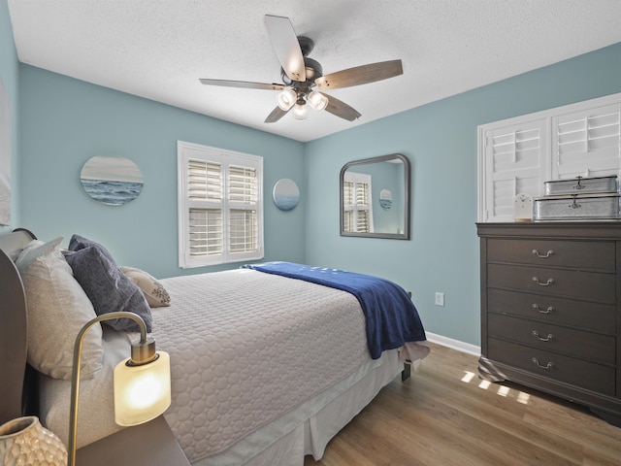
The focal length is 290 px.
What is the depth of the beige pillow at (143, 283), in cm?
163.9
